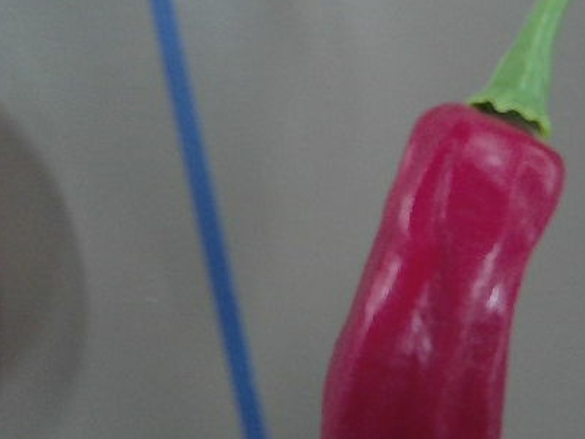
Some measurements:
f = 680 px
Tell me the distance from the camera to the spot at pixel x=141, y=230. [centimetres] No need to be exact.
29 centimeters
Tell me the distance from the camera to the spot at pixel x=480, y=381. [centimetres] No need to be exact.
12 centimeters
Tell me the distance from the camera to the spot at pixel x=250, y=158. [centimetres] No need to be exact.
27 centimeters
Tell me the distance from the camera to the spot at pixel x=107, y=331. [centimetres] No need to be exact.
30 centimeters
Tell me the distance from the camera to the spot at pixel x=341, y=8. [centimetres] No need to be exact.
27 centimeters
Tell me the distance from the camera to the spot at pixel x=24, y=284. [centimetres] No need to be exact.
30 centimeters
